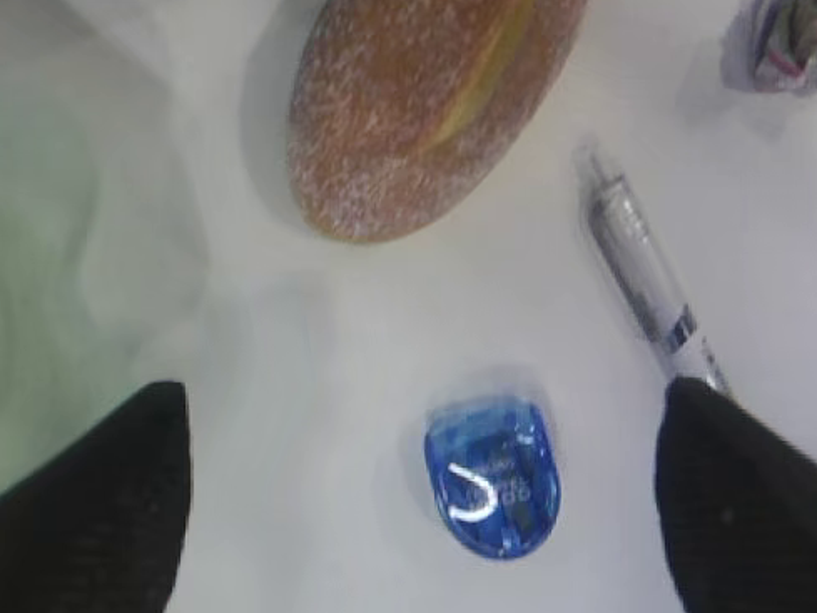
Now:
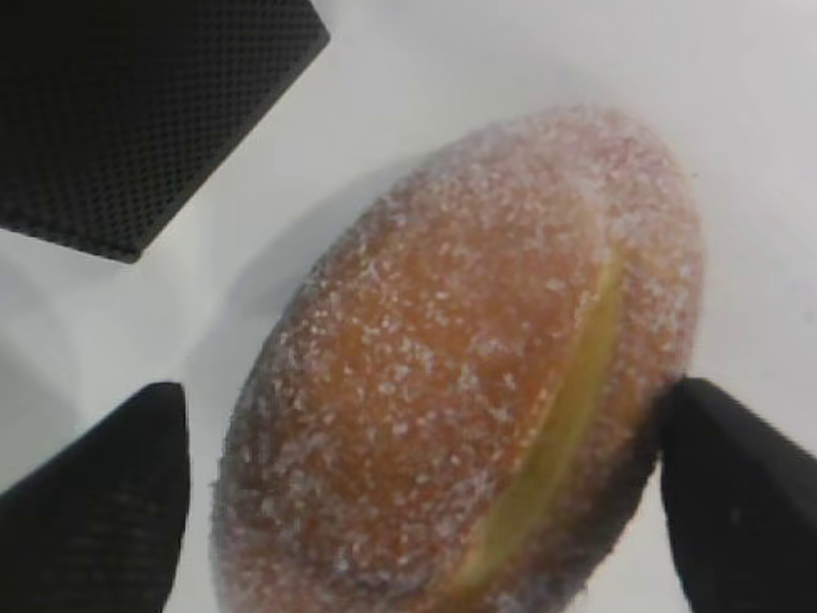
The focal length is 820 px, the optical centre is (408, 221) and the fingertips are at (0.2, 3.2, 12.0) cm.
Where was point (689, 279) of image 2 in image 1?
out of view
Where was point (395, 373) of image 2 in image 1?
[408, 9]
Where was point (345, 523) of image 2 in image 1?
[376, 95]
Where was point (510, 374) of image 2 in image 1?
[473, 14]
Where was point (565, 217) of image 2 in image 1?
out of view
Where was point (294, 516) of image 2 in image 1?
[347, 93]
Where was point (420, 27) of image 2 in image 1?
out of view
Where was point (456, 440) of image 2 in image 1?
[441, 49]
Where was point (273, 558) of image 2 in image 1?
[333, 120]
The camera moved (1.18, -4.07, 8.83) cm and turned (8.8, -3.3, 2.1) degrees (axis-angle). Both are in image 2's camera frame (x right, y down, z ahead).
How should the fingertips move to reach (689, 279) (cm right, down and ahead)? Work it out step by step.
Same point in image 1: out of view, so can't triangulate
Estimated depth ≈ 12.3 cm
Right of the camera = (x − centre x) × depth ÷ focal length = (689 − 408) × 12.3 ÷ 820 = 4.2 cm
Down from the camera = (y − centre y) × depth ÷ focal length = (279 − 221) × 12.3 ÷ 820 = 0.9 cm
From the fingertips = (right, down, depth) − fingertips = (4.2, 0.9, 12.3) − (0.2, 3.2, 12.0) = (4.0, -2.3, 0.3) cm
If I closed now, would that point be between the fingertips? no
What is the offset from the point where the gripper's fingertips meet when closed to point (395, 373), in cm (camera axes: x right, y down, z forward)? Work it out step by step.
Same point in image 1: (408, 9)
Lens distortion: small
With the camera's turn undone = (408, 9) rotated by (-8.8, 3.3, -2.1) degrees = (449, 138)
Shift in y = 138 − 373 = -235 px
Pixels from centre = 138 − 221 = -83 px
Depth = (focal length × move down − pixels from centre × move ahead) ÷ shift = (820 × (-4.07) − (-83) × 8.83) ÷ (-235) = (-3337.4 − (-732.89)) ÷ (-235) = -2604.51 ÷ (-235) = 11.1 cm
Right of the camera = (x − centre x) × depth ÷ focal length = (395 − 408) × 11.1 ÷ 820 = -0.2 cm
Down from the camera = (y − centre y) × depth ÷ focal length = (373 − 221) × 11.1 ÷ 820 = 2.1 cm
From the fingertips = (right, down, depth) − fingertips = (-0.2, 2.1, 11.1) − (0.2, 3.2, 12.0) = (-0.4, -1.1, -0.9) cm
If I closed now, would that point be between the fingertips? maybe
